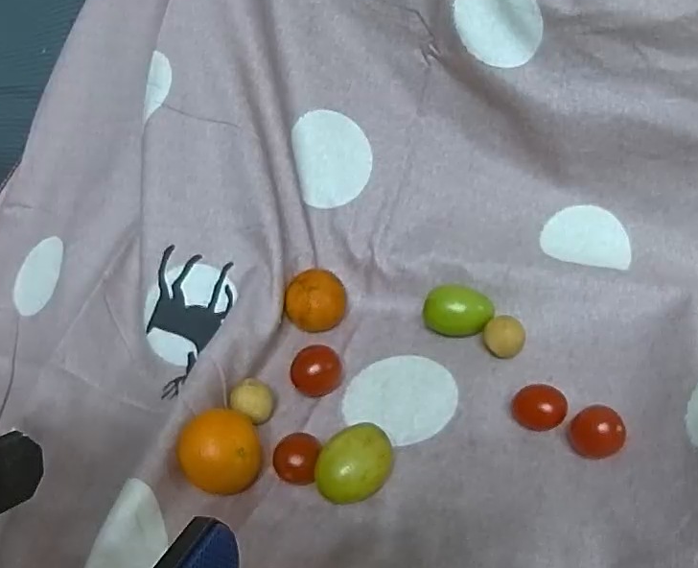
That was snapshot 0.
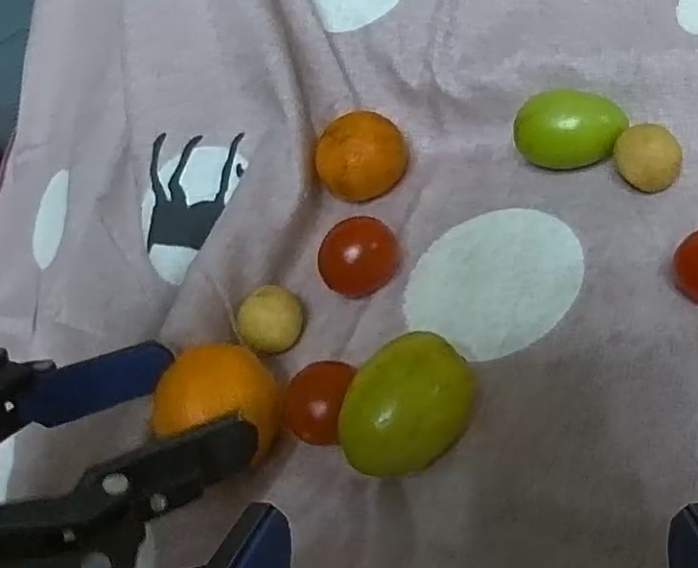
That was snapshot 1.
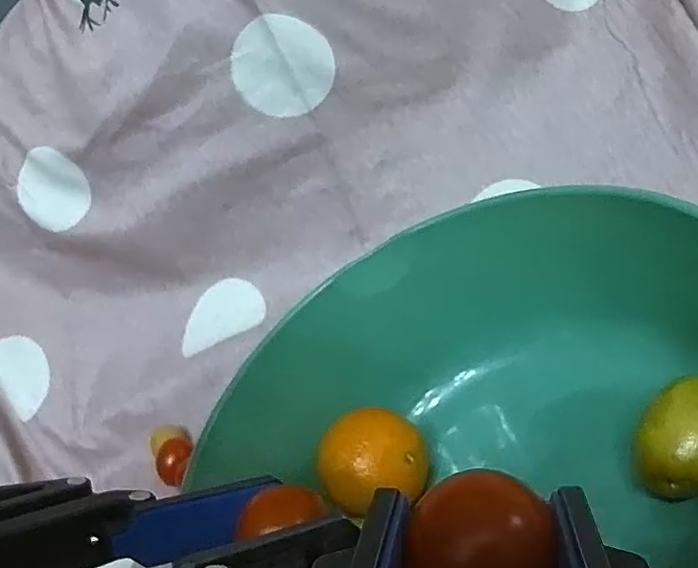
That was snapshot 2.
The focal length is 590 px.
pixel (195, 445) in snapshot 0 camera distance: 29 cm
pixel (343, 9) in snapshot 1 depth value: 27 cm
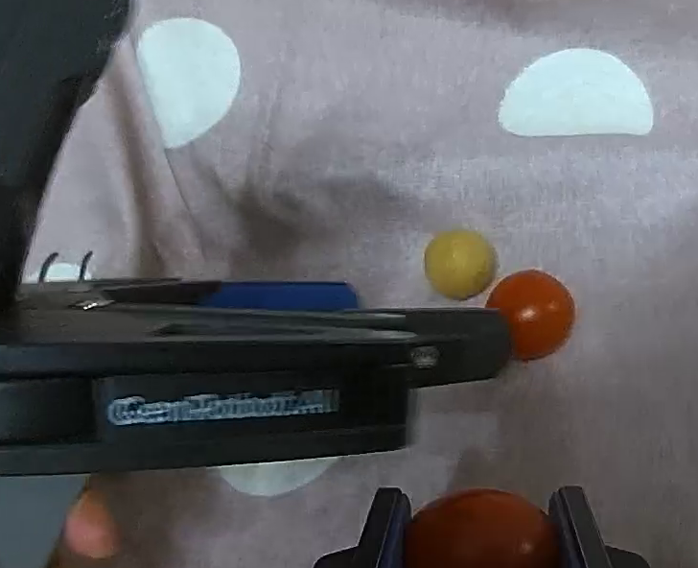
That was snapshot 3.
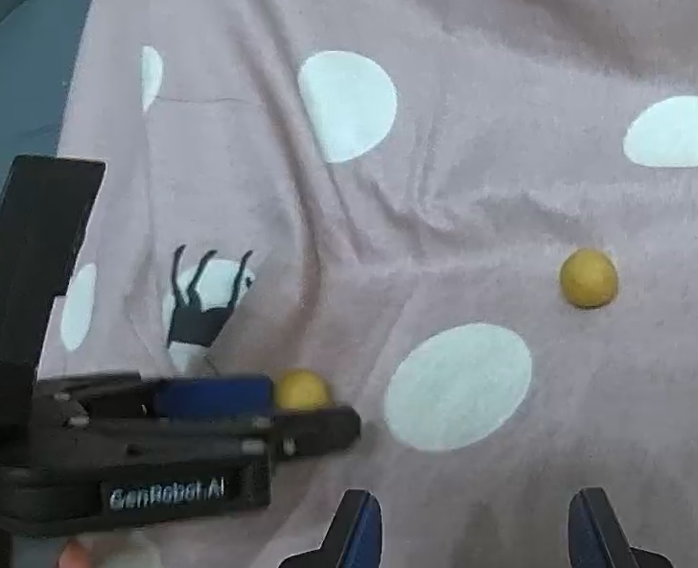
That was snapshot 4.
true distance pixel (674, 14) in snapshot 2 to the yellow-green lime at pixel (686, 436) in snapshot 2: 27 cm
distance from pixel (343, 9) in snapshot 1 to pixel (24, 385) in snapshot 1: 22 cm
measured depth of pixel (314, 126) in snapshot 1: 28 cm
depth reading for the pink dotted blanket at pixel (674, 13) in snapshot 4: 26 cm
